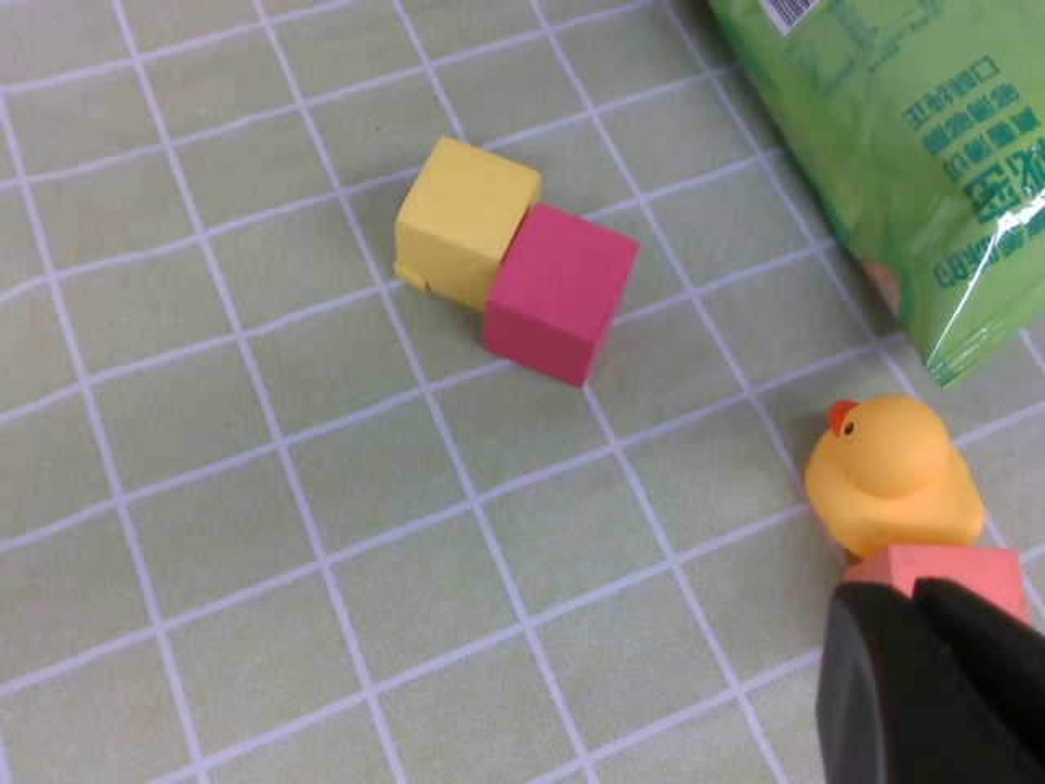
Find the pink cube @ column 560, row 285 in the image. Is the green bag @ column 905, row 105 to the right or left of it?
Right
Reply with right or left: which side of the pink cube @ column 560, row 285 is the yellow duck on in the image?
Right
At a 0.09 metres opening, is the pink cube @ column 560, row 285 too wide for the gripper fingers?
Nope
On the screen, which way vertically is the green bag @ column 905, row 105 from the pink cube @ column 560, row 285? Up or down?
Up
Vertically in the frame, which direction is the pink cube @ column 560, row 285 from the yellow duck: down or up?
Up
